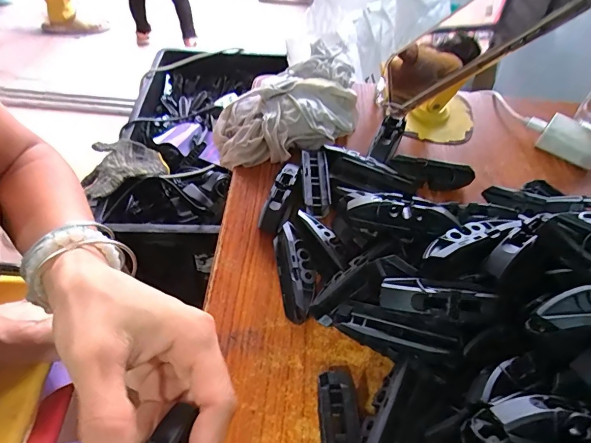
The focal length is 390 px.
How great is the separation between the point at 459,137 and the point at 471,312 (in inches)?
9.24

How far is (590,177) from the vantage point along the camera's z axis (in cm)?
38.2

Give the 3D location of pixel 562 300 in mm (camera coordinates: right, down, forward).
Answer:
(130, 38, 191)

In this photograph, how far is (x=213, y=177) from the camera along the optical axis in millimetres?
760

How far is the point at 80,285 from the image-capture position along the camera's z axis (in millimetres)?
191

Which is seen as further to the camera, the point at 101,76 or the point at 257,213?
the point at 101,76

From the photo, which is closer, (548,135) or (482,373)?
(482,373)

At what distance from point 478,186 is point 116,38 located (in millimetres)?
1721

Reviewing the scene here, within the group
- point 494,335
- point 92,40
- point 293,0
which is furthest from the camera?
point 293,0

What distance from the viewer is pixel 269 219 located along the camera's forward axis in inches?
11.94

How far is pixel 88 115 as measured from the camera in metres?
1.253

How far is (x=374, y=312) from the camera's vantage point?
23.8 cm

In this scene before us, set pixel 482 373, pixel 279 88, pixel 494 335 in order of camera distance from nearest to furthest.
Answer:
pixel 482 373, pixel 494 335, pixel 279 88

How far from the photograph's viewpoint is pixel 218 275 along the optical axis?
0.922 feet

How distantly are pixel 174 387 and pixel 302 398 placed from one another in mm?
78

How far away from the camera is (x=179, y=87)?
3.333 ft

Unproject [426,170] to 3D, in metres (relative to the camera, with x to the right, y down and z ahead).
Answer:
(0.113, -0.044, 0.339)

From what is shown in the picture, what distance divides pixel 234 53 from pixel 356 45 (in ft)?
1.491

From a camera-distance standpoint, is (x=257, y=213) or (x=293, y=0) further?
(x=293, y=0)

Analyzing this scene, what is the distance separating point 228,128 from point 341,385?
9.82 inches

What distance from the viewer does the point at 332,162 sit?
33.4 cm

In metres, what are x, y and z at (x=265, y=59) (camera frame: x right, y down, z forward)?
(-0.075, -0.401, 0.970)

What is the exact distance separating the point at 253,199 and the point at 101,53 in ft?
5.534
